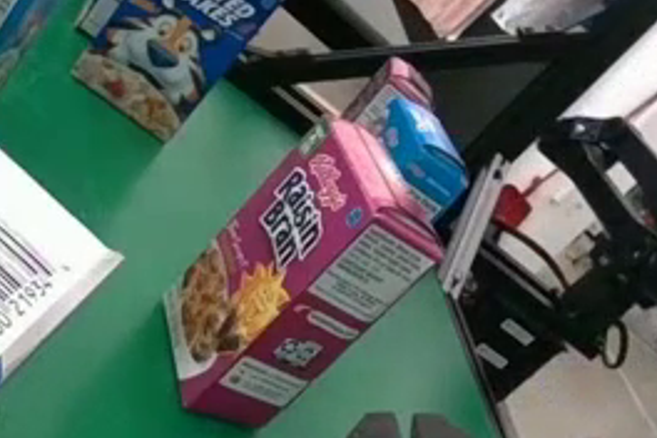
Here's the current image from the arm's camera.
Q: Relative to where the pink Raisin Bran box at (322, 250) is, is the blue box at (416, 140) farther from the lens or closer to it?
A: Farther.
Q: To get the pink Raisin Bran box at (322, 250) onto the blue box at (416, 140), is the required image direction down or up?
A: Up.
